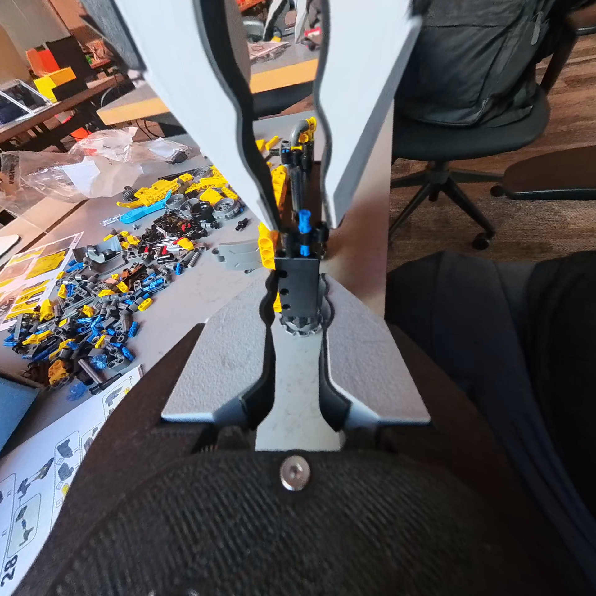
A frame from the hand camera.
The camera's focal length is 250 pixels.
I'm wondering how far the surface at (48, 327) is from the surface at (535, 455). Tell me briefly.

A string stretched from the surface at (535, 455) to the surface at (48, 327) would measure 47.3 centimeters.

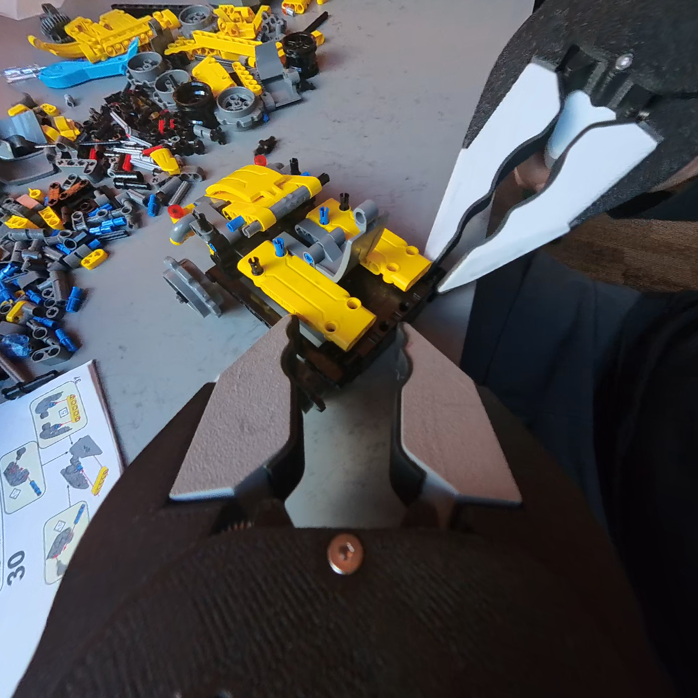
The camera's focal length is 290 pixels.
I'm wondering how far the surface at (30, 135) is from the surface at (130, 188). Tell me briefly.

A string stretched from the surface at (130, 188) to the surface at (30, 135) would measure 10.5 centimeters.

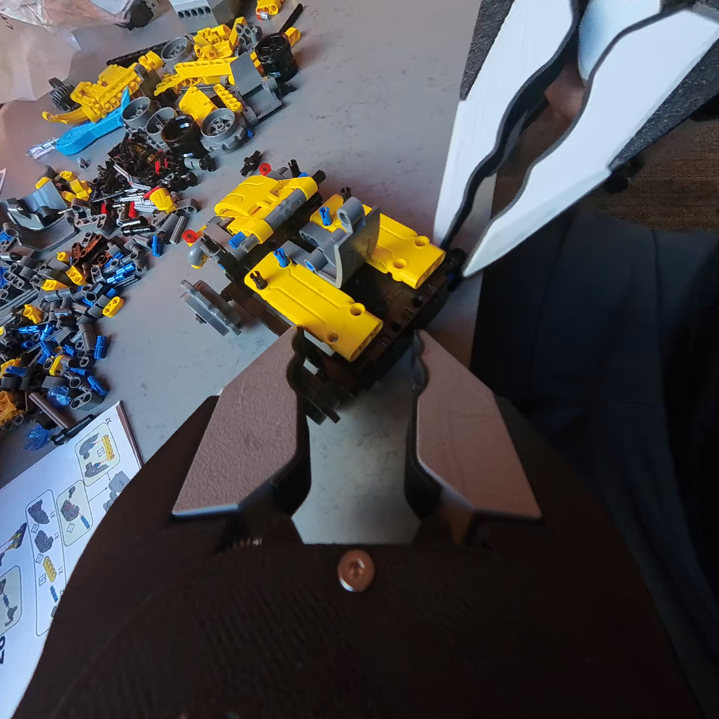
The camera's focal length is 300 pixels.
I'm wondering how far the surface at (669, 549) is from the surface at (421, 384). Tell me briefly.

A string stretched from the surface at (421, 384) to the surface at (669, 549) would measure 20.0 centimeters.

